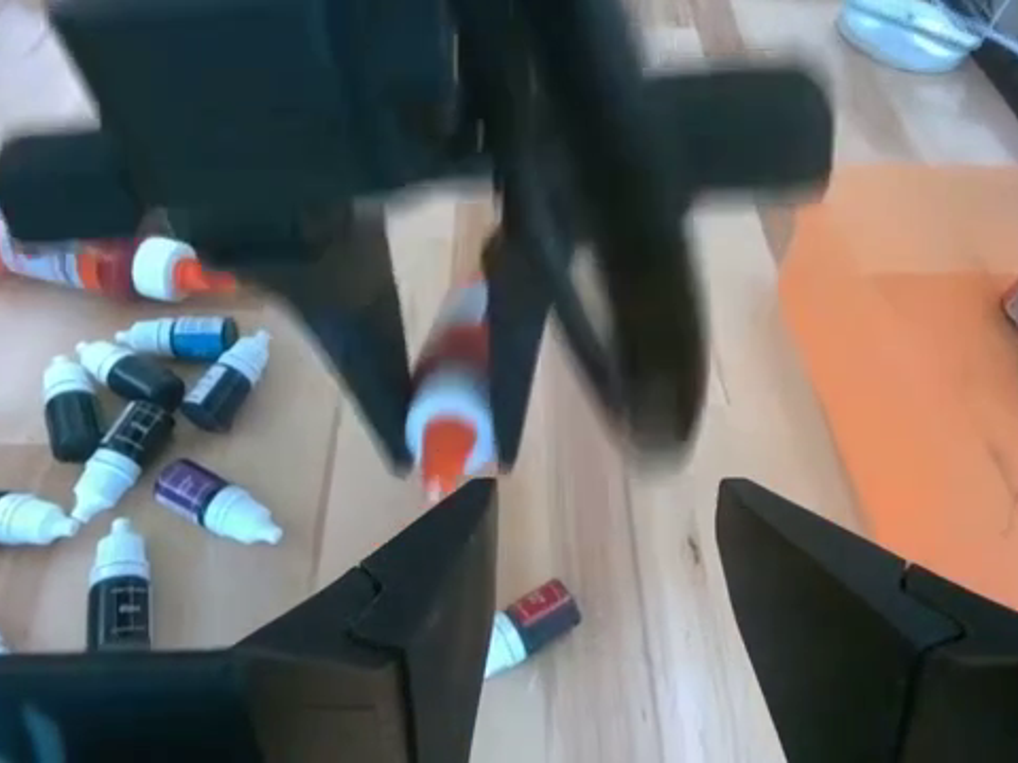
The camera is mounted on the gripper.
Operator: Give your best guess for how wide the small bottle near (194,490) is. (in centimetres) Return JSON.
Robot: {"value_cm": 1.8}
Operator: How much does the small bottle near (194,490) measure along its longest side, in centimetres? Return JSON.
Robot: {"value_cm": 5.0}
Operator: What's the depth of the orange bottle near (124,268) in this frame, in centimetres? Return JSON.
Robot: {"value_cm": 29.6}
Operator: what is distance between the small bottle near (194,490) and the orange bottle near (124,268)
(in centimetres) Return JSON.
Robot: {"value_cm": 11.3}
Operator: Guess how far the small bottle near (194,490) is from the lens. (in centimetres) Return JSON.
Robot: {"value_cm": 25.1}
